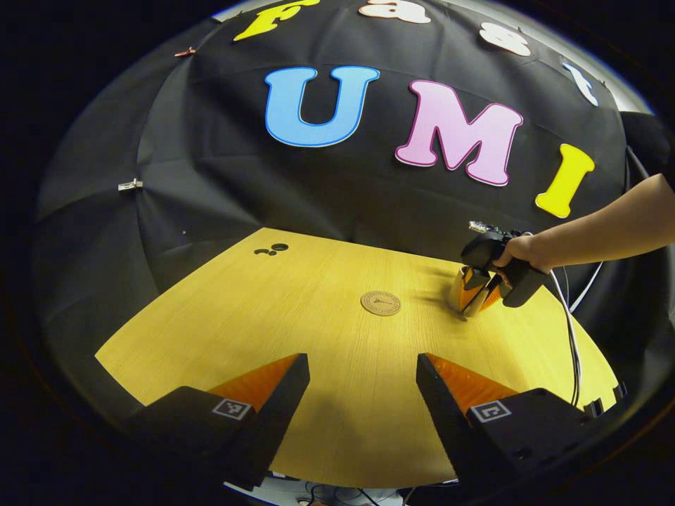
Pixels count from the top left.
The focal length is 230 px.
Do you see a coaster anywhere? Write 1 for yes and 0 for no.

1

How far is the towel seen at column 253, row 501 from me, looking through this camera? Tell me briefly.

I'd need a view that shows the towel, and this one doesn't.

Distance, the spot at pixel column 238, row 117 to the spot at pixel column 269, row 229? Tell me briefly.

It's about 45.1 cm.

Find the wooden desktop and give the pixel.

column 233, row 316

